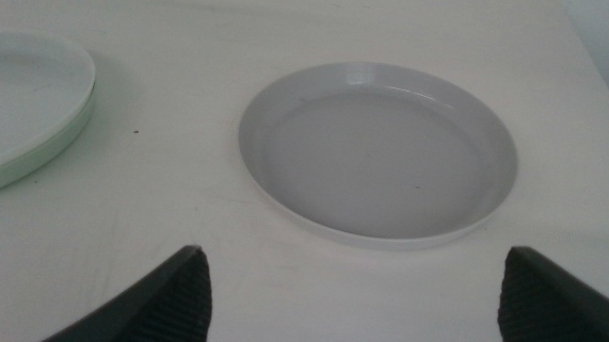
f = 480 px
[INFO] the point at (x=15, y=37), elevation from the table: 0.7in
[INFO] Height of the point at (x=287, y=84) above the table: 0.6in
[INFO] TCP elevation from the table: 4.3in
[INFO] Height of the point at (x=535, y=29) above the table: 0.0in
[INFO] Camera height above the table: 8.3in
